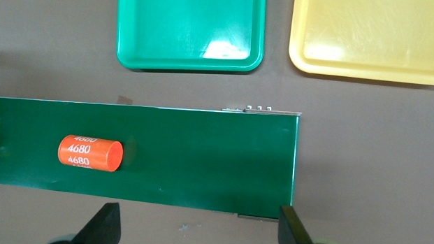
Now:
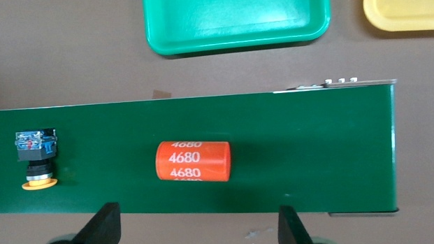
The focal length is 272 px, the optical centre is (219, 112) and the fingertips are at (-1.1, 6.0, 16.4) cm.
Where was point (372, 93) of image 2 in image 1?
[281, 121]
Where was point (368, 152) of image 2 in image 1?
[273, 169]
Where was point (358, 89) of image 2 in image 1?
[269, 117]
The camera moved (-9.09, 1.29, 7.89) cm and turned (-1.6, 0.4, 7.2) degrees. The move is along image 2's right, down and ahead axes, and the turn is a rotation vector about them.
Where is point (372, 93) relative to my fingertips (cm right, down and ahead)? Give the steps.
Match in image 1: (281, 121)
Lens distortion: small
With the camera's turn undone = (281, 121) rotated by (1.6, -0.4, -7.2) degrees = (279, 106)
Disparity in x = 279 - 372 = -93 px
Pixels from centre = 279 - 219 = 60 px
Depth = (focal length * move right - pixels from centre * move ahead) / disparity = (272 * (-9.09) - 60 * 7.89) / (-93) = (-2472.48 - 473.4) / (-93) = -2945.88 / (-93) = 31.7 cm
Right of the camera ≈ 18.1 cm
Down from the camera ≈ -2.3 cm
Offset = (right, down, depth) - fingertips = (18.1, -2.3, 31.7) - (-1.1, 6.0, 16.4) = (19.2, -8.3, 15.3) cm
Between the fingers? no
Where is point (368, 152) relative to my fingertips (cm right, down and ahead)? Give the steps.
Match in image 1: (273, 169)
Lens distortion: small
With the camera's turn undone = (273, 169) rotated by (1.6, -0.4, -7.2) degrees = (277, 154)
Disparity in x = 277 - 368 = -91 px
Pixels from centre = 277 - 219 = 58 px
Depth = (focal length * move right - pixels from centre * move ahead) / disparity = (272 * (-9.09) - 58 * 7.89) / (-91) = (-2472.48 - 457.62) / (-91) = -2930.1 / (-91) = 32.2 cm
Right of the camera ≈ 17.8 cm
Down from the camera ≈ 4.7 cm
Offset = (right, down, depth) - fingertips = (17.8, 4.7, 32.2) - (-1.1, 6.0, 16.4) = (18.9, -1.3, 15.8) cm
Between the fingers? no
